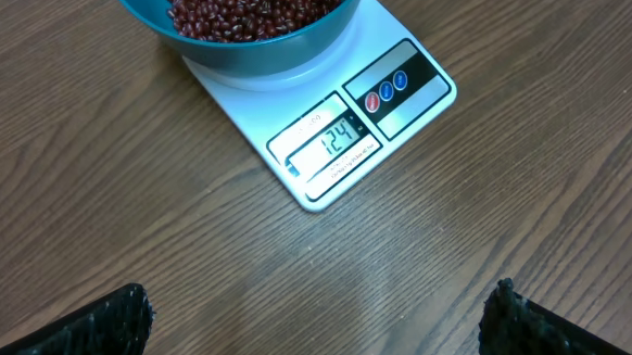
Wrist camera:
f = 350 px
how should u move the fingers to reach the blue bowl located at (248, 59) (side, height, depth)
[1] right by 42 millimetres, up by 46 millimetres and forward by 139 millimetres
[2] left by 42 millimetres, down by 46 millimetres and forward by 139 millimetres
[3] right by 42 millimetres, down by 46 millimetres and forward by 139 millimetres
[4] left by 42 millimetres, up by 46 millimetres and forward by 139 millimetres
[4]
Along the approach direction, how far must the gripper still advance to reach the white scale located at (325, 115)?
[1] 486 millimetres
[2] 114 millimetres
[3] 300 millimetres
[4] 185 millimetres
[4]
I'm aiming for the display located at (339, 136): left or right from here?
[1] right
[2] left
[1]
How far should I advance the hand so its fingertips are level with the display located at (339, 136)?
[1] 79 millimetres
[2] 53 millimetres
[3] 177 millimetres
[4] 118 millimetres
[3]
